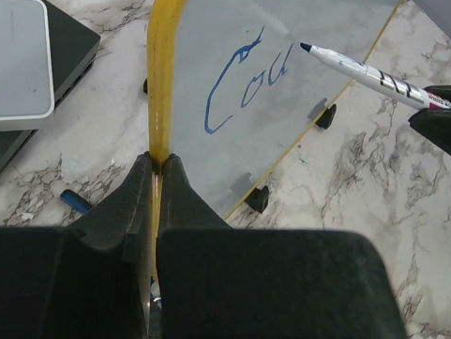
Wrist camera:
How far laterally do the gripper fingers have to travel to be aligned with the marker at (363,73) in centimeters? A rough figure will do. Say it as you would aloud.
ten centimetres to the right
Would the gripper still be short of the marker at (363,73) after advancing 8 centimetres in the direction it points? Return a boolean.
false
